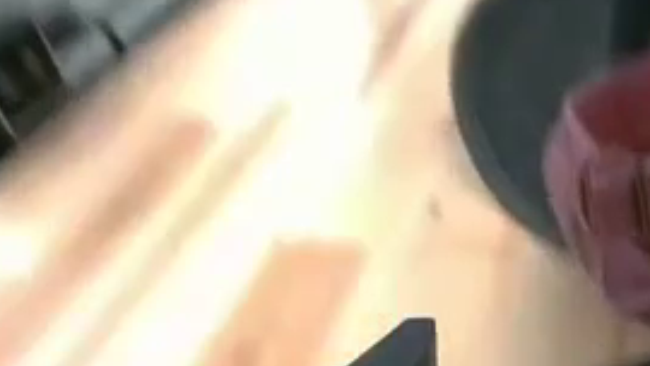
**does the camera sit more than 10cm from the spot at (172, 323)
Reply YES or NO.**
YES

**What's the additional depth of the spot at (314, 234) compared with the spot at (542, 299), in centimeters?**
4.9cm

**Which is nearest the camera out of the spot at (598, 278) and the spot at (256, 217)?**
the spot at (598, 278)

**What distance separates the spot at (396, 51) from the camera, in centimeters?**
40.0cm

